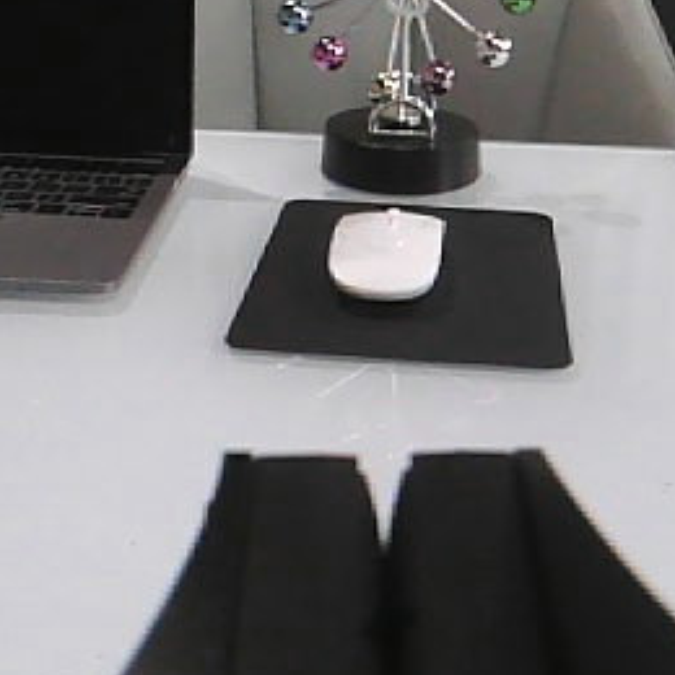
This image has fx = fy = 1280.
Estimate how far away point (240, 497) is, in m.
0.108
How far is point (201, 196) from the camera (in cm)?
79.5
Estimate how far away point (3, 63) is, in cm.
82.7
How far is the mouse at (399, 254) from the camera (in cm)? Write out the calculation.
Actual span ≈ 5.9 cm
Endpoints: (328, 254), (442, 254)
Apparent span = 442 - 328 = 114 px
Distance from the camera = focal length × actual span / apparent span = 1280 × 5.9 / 114 = 66.2 cm
